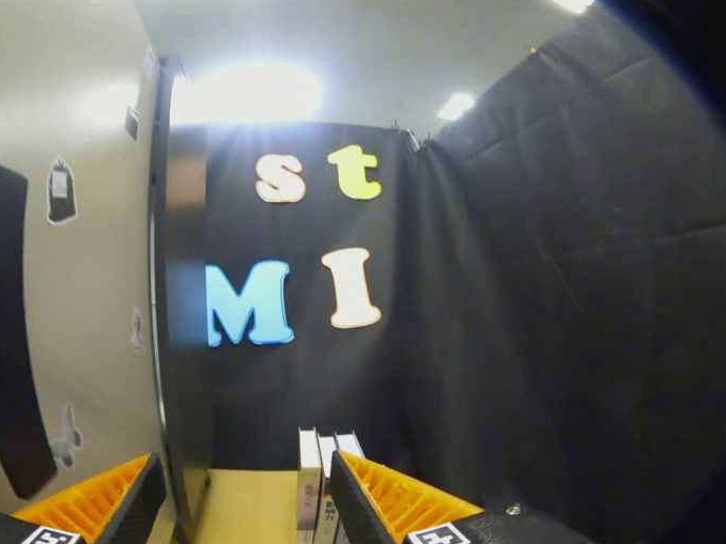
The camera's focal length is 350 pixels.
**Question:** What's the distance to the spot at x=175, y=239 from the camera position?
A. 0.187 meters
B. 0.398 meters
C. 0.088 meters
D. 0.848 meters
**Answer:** B.

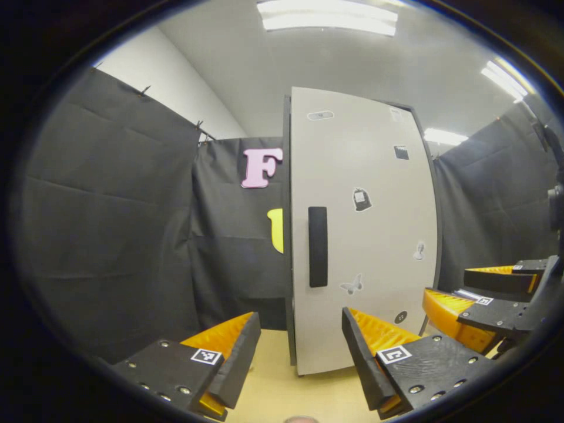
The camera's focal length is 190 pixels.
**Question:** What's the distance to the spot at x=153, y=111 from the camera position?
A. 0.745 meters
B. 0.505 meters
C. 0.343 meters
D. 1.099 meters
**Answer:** A.

